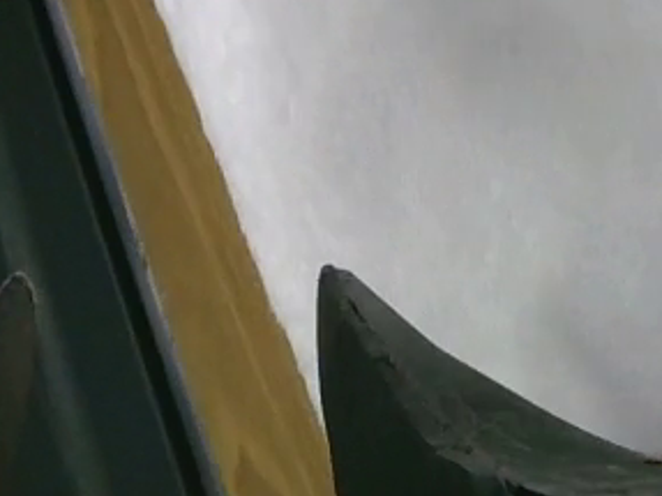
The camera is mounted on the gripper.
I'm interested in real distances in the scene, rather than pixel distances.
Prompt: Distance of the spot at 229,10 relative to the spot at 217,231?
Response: 8.7 centimetres.

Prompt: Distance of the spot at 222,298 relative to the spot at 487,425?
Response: 22.5 centimetres.

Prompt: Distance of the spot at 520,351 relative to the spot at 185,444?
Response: 16.0 centimetres.

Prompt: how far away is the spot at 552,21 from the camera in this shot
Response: 20.2 centimetres.

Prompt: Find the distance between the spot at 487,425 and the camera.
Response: 8.8 centimetres.

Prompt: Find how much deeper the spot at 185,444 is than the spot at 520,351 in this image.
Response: 12.0 centimetres.

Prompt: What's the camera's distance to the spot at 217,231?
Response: 30.4 centimetres.

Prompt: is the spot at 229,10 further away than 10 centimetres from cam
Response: Yes.

